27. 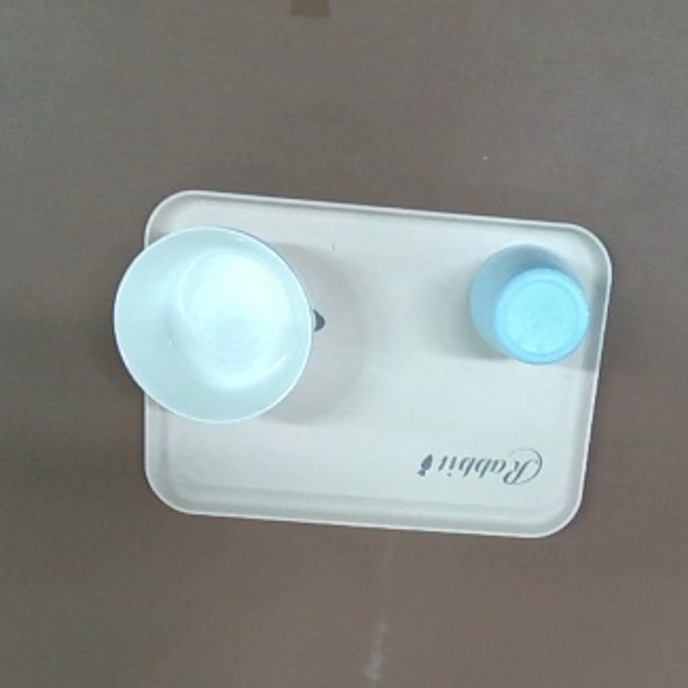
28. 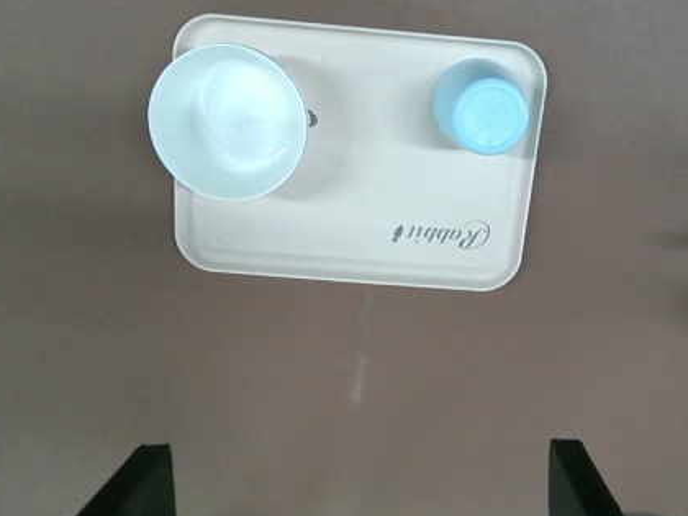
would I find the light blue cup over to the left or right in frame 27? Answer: Right
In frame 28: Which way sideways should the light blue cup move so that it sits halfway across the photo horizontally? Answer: Left
